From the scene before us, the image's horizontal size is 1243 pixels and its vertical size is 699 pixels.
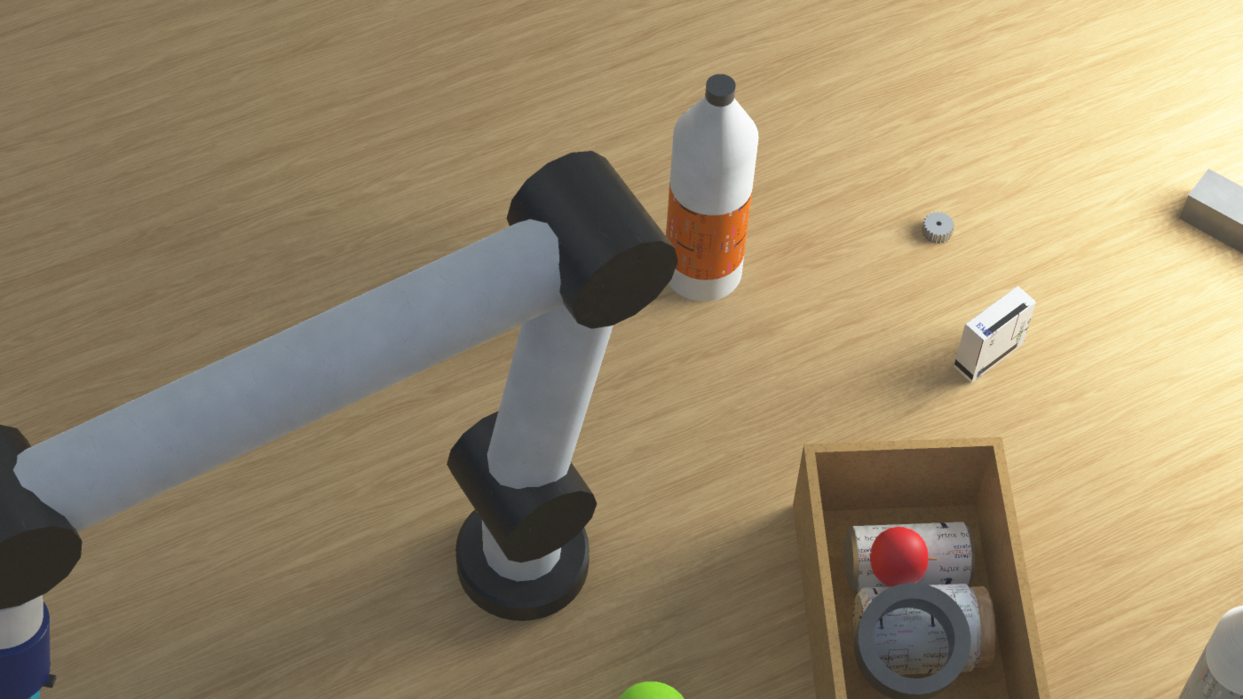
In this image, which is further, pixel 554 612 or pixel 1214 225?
pixel 1214 225

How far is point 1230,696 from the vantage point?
6.805 feet

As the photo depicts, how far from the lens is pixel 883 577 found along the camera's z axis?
218.3 cm

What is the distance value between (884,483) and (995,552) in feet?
0.434

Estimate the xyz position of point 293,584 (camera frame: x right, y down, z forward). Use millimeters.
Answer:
(-332, 237, 2271)

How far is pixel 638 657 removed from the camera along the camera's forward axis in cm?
223.5

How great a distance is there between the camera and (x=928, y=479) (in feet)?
7.524

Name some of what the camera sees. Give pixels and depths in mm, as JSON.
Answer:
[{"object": "box", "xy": [994, 333], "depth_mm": 2376}, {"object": "gear", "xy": [938, 227], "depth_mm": 2533}]

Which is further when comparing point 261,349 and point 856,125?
point 856,125

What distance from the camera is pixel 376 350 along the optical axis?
1.833 m

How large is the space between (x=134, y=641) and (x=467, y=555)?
1.115 feet

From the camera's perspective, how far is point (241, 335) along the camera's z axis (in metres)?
2.441

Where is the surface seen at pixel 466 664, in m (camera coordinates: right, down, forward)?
(-0.153, 0.313, 2.225)

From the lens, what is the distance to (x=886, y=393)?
95.38 inches

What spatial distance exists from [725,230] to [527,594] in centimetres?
44.9

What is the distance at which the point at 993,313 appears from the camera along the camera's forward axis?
7.828 ft

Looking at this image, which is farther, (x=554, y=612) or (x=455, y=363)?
(x=455, y=363)

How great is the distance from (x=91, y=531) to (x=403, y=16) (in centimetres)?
77.3
